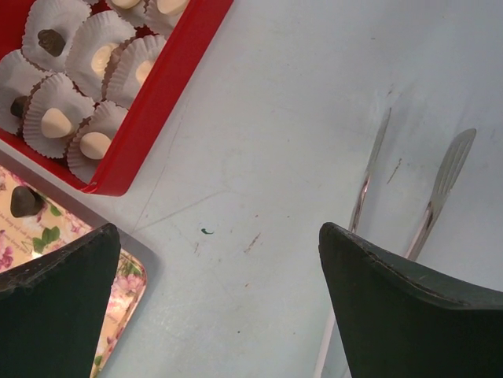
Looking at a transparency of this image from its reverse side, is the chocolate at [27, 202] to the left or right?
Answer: Right
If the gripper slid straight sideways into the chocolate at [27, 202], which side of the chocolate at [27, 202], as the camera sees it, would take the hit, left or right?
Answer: Right
